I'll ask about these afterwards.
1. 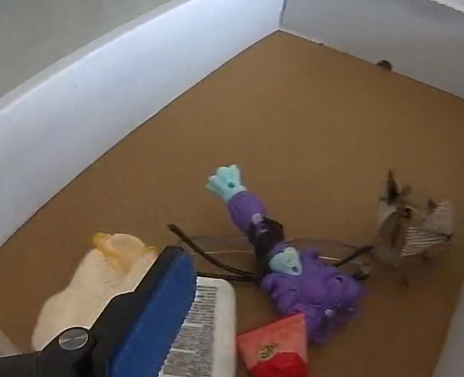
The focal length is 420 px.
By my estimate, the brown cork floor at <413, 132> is 13.8 inches from the camera.
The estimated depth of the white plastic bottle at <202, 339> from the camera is 8.7 inches.
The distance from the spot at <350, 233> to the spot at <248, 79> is 7.6 inches.
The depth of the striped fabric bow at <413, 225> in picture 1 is 9.4 inches.
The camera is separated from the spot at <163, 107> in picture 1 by 14.4 inches.
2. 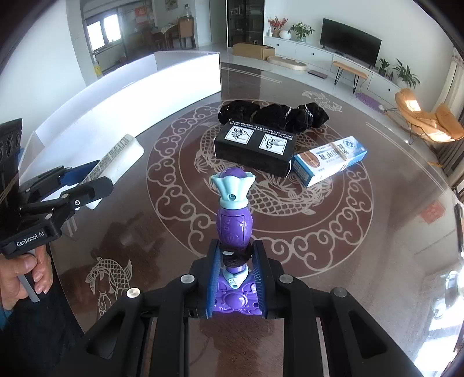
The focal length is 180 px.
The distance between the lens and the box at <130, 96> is 9.1 inches.
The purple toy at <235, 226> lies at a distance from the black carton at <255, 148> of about 5.5 inches.
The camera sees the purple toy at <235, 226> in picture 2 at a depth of 3.8 inches.
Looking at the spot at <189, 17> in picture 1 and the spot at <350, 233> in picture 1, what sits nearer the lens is the spot at <350, 233> in picture 1.
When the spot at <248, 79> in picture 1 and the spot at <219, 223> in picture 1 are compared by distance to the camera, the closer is the spot at <219, 223> in picture 1.
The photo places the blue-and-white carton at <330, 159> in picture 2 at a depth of 8.5 inches.
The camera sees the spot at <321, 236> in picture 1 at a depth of 11.1 inches.
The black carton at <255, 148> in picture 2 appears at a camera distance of 8.3 inches.
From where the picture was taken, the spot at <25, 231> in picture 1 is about 11.0 inches away.
